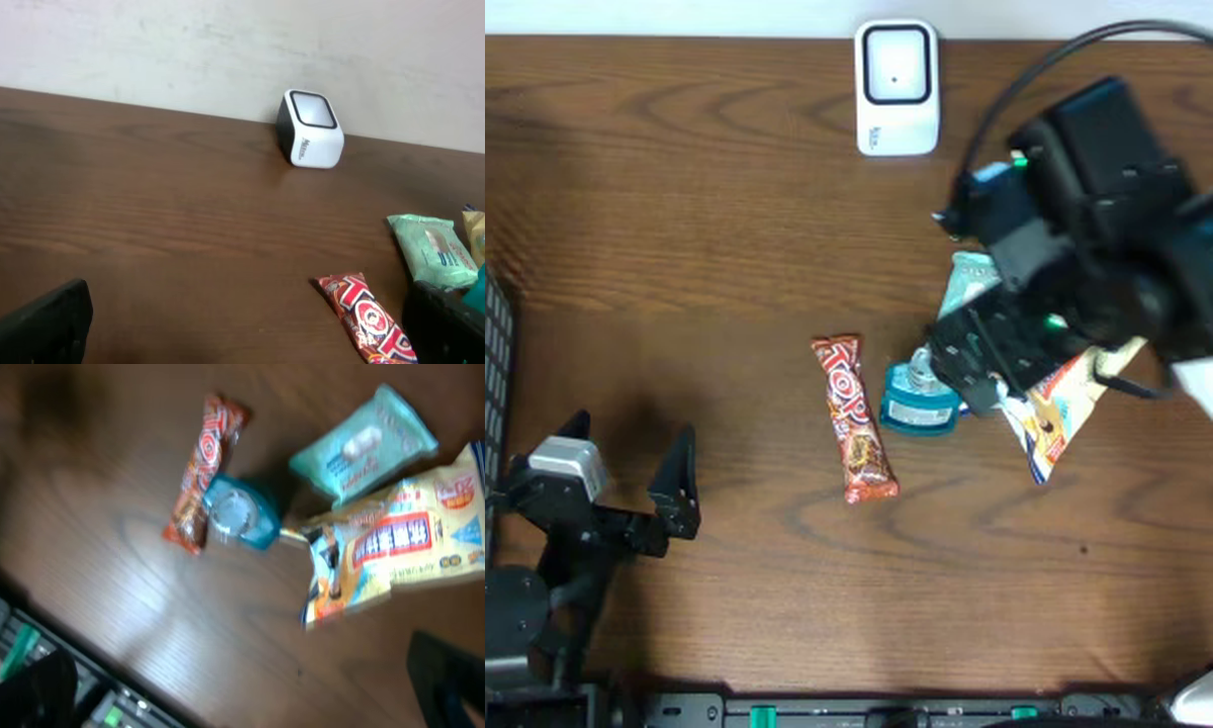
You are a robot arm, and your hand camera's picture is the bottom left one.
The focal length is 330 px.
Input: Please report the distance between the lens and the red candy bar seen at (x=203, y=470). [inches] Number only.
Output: 14.5
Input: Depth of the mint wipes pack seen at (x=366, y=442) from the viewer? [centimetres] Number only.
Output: 32.7
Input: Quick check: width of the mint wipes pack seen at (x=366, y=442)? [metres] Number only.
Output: 0.075
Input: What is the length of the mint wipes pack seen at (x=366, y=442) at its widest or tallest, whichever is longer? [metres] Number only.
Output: 0.126
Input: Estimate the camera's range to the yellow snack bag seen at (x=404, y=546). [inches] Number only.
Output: 13.0
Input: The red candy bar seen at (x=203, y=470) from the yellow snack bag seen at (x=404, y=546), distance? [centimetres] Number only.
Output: 22.6
